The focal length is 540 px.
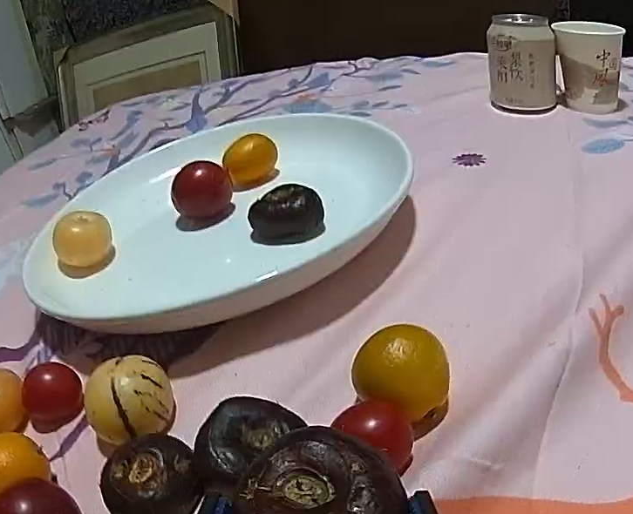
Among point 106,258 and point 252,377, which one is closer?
point 252,377

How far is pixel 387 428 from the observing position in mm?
169

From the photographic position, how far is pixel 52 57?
5.119 ft

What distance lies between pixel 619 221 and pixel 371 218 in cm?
15.3

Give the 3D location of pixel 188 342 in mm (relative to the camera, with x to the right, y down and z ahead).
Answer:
(-65, 42, 266)

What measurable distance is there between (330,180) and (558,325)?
0.202m

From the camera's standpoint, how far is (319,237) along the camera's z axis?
12.29 inches

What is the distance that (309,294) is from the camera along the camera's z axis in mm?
278

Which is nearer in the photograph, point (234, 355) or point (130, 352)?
point (234, 355)

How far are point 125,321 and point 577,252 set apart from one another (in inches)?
9.17

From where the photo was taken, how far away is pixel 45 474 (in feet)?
0.625

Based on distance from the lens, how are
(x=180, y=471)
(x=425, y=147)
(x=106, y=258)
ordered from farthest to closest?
1. (x=425, y=147)
2. (x=106, y=258)
3. (x=180, y=471)

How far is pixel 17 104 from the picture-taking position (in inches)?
58.67

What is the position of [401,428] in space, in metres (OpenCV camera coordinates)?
(0.028, 0.056, 0.170)

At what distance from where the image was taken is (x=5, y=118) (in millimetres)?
1452

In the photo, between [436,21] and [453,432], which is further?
[436,21]

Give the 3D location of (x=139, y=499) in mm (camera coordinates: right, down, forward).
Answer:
(-63, 83, 168)

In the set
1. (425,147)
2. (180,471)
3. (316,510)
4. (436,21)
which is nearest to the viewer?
(316,510)

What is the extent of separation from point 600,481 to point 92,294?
28.8cm

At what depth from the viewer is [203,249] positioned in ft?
1.076

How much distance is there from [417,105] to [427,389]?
15.29 inches

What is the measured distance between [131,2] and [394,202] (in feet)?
5.315

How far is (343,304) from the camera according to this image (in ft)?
0.877
